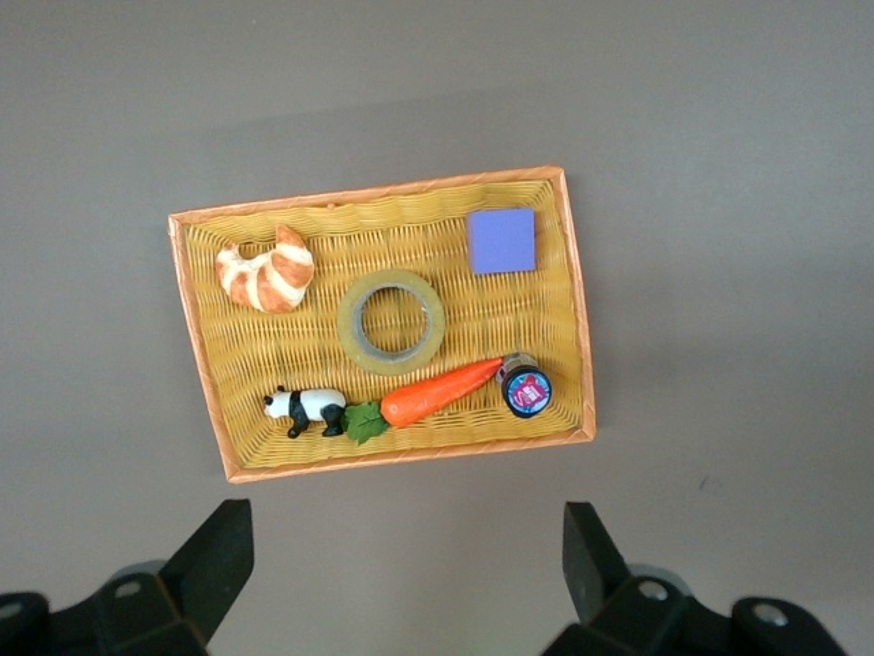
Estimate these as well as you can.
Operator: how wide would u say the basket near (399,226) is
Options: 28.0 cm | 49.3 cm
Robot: 28.0 cm
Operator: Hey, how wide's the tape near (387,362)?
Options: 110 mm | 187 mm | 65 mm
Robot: 110 mm
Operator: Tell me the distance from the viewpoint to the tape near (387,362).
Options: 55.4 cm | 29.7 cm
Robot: 55.4 cm
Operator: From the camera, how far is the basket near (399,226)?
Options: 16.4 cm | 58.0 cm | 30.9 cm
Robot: 58.0 cm
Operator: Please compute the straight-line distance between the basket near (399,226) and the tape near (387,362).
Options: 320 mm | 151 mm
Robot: 151 mm
